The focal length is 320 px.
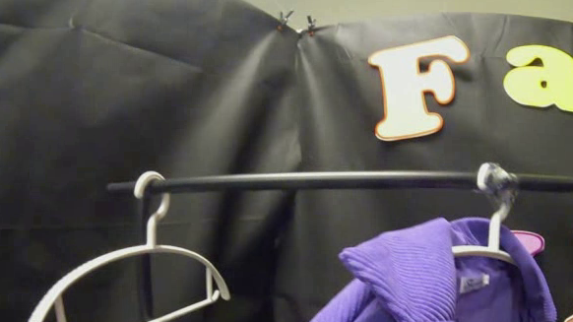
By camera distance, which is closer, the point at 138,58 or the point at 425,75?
the point at 138,58

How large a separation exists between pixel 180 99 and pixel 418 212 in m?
0.574

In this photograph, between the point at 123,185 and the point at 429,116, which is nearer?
the point at 123,185

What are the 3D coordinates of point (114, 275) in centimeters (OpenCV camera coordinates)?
(-30.1, 19.3, 44.6)

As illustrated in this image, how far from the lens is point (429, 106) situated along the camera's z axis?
0.692 meters

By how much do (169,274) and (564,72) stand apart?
3.287 ft

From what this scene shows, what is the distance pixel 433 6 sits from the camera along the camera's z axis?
842 millimetres

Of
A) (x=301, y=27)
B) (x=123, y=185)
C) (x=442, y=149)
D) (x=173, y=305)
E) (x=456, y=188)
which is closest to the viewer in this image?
(x=456, y=188)

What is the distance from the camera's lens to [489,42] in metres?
0.657

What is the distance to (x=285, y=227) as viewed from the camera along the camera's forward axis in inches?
31.24

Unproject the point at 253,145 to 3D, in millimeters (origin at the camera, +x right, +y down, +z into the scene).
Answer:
(-79, -44, 756)

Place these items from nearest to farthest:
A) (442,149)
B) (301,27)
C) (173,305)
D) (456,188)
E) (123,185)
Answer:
(456,188) → (123,185) → (173,305) → (442,149) → (301,27)

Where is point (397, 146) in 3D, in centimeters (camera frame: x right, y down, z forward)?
(25.6, -4.6, 71.1)

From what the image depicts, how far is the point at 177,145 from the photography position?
0.596 m

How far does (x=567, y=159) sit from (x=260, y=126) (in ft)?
2.369

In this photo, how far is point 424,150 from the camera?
2.192ft

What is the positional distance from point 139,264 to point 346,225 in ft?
1.684

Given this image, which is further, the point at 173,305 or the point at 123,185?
the point at 173,305

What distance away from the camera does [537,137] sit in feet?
1.734

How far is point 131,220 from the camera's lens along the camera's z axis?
495mm

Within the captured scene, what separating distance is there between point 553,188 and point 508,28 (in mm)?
700

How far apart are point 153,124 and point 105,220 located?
0.213 meters

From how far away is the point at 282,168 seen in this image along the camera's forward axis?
0.778 m
